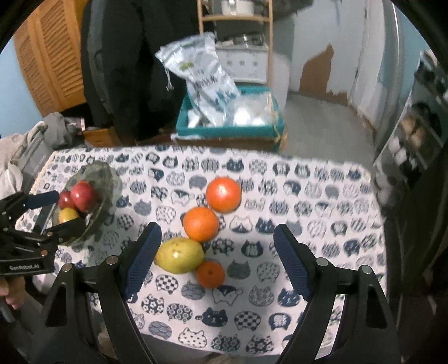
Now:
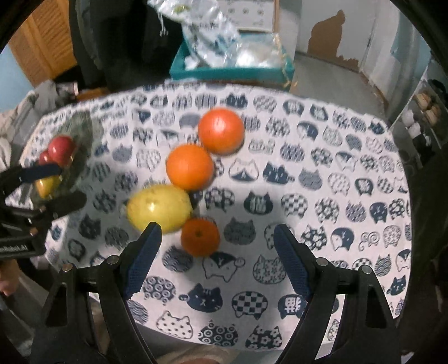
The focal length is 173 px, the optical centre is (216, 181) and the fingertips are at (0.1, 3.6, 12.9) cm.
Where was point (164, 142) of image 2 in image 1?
[178, 200]
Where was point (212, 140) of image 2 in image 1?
[217, 203]
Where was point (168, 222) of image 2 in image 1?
[187, 265]
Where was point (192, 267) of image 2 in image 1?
[204, 295]
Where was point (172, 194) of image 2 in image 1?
[190, 245]
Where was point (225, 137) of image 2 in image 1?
[227, 201]
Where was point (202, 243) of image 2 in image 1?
[211, 279]
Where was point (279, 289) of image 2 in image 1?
[269, 309]
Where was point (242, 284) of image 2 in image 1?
[241, 307]
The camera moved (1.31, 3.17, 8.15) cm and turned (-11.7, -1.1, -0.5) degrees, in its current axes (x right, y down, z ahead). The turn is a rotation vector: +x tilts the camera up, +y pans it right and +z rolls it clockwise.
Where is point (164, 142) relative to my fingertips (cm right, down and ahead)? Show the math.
Same point in image 1: (178, 200)
Lens distortion: too large to triangulate
Depth ~ 27.1 cm
Right of the camera ~ -8.6 cm
Down from the camera ~ -6.4 cm
From the fingertips = (right, down, depth) - fingertips = (-8.6, -6.4, 27.1) - (0.1, 3.6, 12.9) = (-8.7, -10.0, 14.2) cm
Would the fingertips close on that exact spot? no
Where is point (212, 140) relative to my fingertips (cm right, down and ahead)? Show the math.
Same point in image 1: (217, 203)
Lens distortion: small
Corrected for the turn = (217, 203) rotated by (11.7, 1.1, 0.5) degrees = (220, 168)
Disparity in y = 168 - 140 = 28 px
Pixels from centre = 168 - 181 = -13 px
Depth = (focal length * move down - pixels from centre * move ahead) / disparity = (173 * 3.17 - (-13) * 8.15) / 28 = (548.41 - (-105.95)) / 28 = 654.36 / 28 = 23.4 cm
Right of the camera ~ -0.6 cm
Down from the camera ~ -5.7 cm
From the fingertips = (right, down, depth) - fingertips = (-0.6, -5.7, 23.4) - (0.1, 3.6, 12.9) = (-0.7, -9.3, 10.5) cm
Would the fingertips close on that exact spot? no
